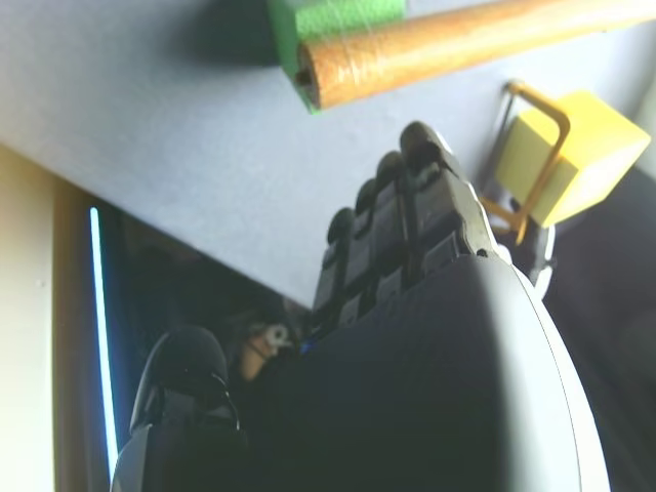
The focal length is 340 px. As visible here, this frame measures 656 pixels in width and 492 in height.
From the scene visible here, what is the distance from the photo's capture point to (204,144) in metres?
0.251

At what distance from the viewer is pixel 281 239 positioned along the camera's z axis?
0.370 metres

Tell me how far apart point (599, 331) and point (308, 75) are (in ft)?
2.775

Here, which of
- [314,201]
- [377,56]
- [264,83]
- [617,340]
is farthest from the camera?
[617,340]

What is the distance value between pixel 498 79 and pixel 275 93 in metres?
0.225

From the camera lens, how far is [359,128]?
0.302 m

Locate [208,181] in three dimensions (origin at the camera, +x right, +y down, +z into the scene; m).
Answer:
(-0.116, -0.065, 0.276)

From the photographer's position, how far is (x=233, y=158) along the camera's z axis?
0.270 m

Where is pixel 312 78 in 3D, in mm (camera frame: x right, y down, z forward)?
(-18, -87, 160)

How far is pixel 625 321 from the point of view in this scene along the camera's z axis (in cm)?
69.9

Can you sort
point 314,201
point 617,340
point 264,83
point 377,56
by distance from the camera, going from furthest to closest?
1. point 617,340
2. point 314,201
3. point 264,83
4. point 377,56

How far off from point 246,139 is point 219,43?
69 millimetres

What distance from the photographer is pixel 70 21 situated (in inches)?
6.53

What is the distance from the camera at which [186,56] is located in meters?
0.204

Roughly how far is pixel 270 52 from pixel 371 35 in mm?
94

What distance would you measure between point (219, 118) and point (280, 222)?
126mm

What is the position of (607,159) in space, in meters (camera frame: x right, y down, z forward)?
(0.273, -0.109, 0.355)

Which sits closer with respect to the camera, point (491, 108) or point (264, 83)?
point (264, 83)

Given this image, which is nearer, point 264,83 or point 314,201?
point 264,83

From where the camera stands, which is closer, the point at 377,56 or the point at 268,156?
the point at 377,56

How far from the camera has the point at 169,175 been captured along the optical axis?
0.845 ft

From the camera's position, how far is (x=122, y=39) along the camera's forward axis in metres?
0.182
